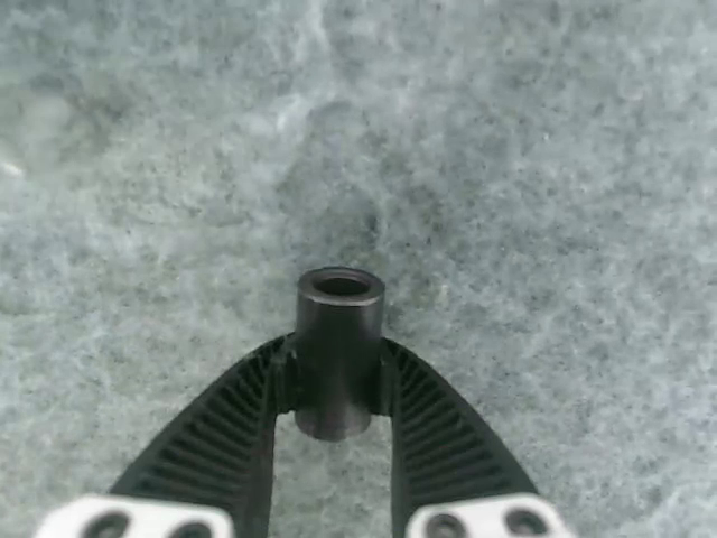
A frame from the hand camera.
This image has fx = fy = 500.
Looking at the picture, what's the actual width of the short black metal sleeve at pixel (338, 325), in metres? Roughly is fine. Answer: 0.02 metres.
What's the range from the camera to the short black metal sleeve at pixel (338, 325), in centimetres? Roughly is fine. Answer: 10 centimetres.
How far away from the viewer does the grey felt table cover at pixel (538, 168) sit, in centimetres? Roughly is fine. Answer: 13 centimetres.
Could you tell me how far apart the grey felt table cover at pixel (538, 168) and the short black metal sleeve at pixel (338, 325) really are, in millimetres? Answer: 65 millimetres.
